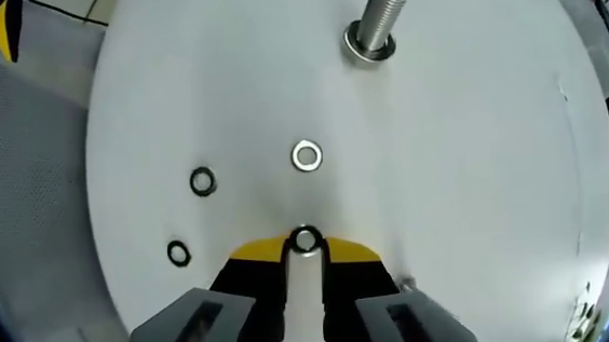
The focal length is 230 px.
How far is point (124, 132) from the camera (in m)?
0.14
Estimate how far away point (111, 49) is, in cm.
16.0
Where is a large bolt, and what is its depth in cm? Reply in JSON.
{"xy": [368, 38], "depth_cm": 12.3}
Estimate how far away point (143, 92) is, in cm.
14.7
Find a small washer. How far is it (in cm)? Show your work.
Pixel: (306, 145)
Endpoints: (295, 145), (318, 167)
Apparent size = sqrt((318 - 295)^2 + (167 - 145)^2) = 32 px
Actual size ≈ 1.8 cm
Depth = focal length * actual size / apparent size = 230 * 1.8 / 32 = 12.9 cm
